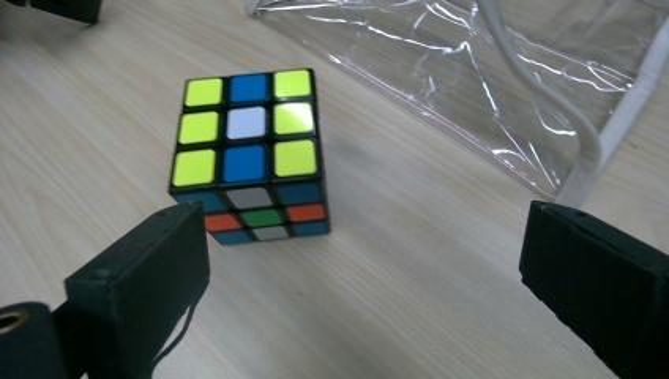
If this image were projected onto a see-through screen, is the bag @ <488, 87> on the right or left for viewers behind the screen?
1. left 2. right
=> 1
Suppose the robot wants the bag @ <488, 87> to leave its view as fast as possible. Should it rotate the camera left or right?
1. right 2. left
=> 2
